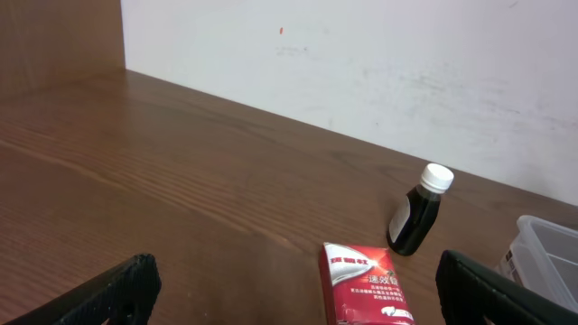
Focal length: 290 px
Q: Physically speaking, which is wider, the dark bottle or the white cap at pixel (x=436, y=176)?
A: the dark bottle
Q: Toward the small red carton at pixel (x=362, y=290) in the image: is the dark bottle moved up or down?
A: down
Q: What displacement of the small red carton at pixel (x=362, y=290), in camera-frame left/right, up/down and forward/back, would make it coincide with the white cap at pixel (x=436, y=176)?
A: right 3.6 in, up 3.8 in, forward 2.2 in
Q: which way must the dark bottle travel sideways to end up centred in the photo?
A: left
